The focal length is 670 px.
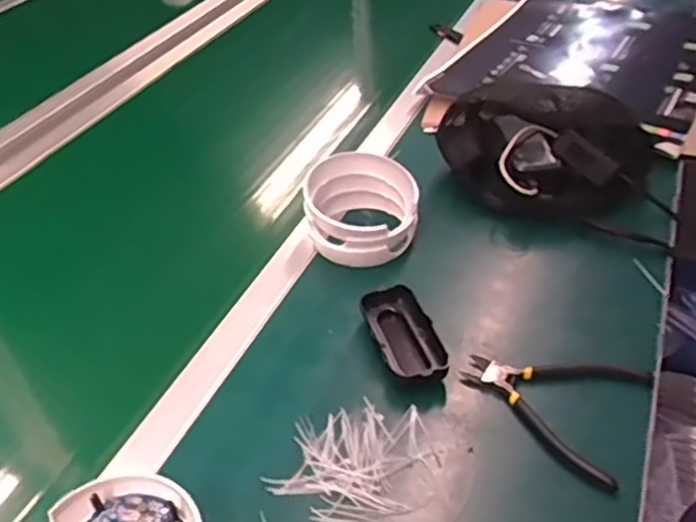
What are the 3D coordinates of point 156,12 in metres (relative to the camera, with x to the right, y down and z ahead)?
(-0.481, -0.625, 1.697)

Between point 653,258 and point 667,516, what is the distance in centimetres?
26.3

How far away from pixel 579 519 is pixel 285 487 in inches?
8.49

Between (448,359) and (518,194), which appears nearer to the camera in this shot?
(448,359)

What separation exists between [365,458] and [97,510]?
19.9 centimetres

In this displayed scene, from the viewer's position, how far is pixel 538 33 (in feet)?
4.003

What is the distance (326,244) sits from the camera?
70.3 centimetres

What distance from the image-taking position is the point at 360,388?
23.00 inches

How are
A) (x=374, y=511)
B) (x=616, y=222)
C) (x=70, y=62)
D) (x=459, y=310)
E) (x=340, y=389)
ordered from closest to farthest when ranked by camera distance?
(x=374, y=511) < (x=340, y=389) < (x=459, y=310) < (x=616, y=222) < (x=70, y=62)

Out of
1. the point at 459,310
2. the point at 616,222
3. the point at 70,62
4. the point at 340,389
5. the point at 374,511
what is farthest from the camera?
the point at 70,62

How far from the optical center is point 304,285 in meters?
0.683

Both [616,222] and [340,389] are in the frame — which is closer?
[340,389]

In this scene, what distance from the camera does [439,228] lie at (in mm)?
759

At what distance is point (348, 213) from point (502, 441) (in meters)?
0.342

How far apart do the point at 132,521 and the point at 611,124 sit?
0.664 metres

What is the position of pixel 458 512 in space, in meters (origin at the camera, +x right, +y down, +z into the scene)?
(0.081, 0.184, 0.493)

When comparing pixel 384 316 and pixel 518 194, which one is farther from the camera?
pixel 518 194

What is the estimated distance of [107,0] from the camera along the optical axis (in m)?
1.573

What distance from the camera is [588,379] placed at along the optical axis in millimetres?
581

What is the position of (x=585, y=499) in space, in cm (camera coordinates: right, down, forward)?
(17.4, 17.5, 49.4)

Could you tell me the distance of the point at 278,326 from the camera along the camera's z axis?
0.639 m

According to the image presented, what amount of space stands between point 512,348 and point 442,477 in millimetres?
152

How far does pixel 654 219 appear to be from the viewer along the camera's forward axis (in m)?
0.741
